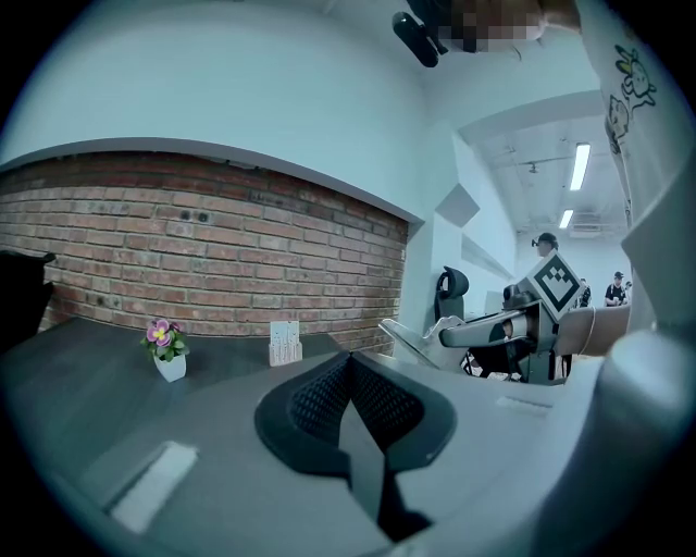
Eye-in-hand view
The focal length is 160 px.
Question: Distance of the point at <319, 272> relative to the point at <223, 176> in cm?
Answer: 55.0 cm

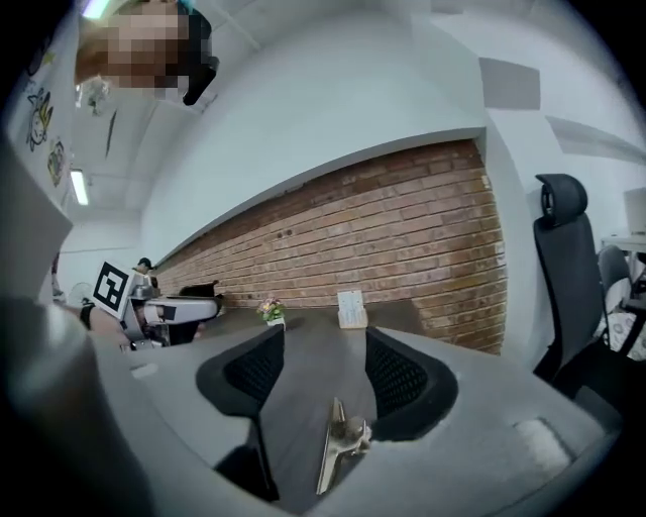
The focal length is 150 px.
Question: Distance of the point at <353, 256> relative to the point at <408, 293> in cm?
Answer: 30.2 cm

